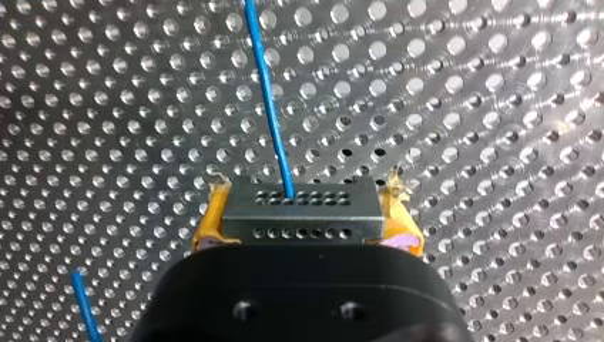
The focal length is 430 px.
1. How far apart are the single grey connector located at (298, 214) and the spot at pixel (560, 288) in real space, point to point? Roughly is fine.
225 millimetres.
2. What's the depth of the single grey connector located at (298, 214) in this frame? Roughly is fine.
114 millimetres.
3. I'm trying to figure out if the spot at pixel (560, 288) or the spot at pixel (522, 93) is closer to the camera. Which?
The spot at pixel (522, 93).
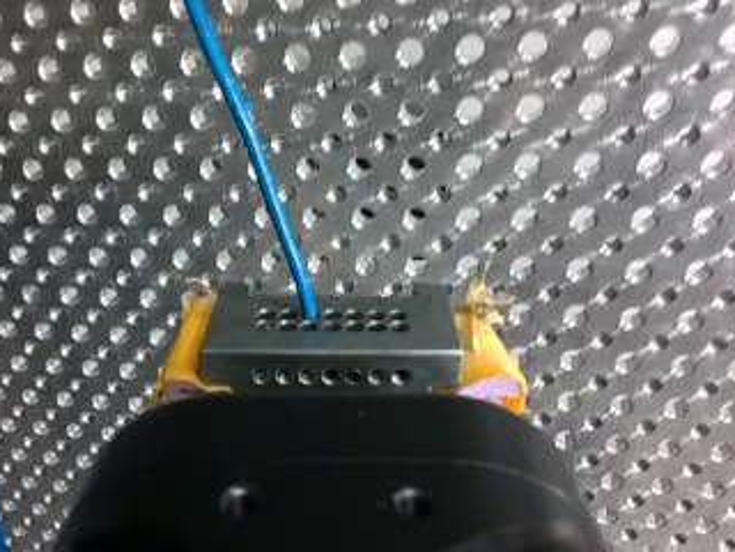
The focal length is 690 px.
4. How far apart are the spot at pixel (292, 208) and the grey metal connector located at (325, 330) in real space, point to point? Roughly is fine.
160 millimetres.
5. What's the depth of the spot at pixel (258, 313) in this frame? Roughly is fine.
122 millimetres.
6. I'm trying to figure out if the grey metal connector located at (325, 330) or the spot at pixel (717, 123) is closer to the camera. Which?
The grey metal connector located at (325, 330).
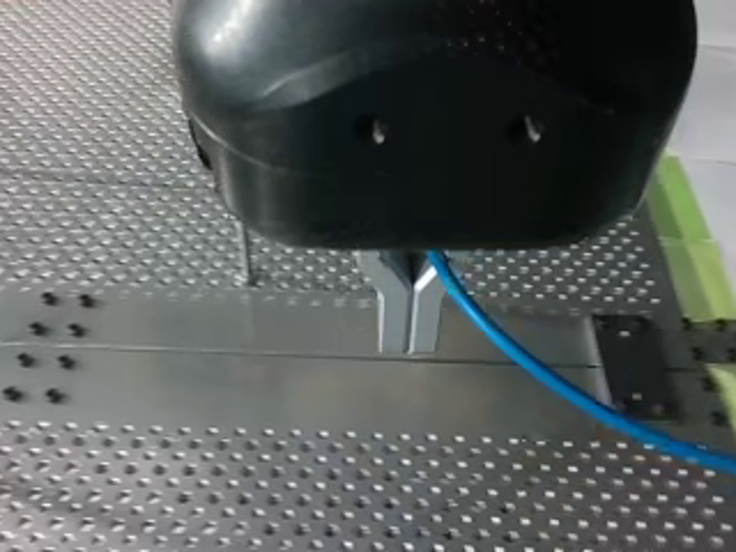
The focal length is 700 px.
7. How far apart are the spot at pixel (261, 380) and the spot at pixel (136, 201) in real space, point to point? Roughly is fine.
233 millimetres.
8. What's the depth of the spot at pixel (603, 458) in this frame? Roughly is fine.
510 millimetres.
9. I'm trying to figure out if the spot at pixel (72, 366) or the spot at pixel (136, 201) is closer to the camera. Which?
The spot at pixel (72, 366).
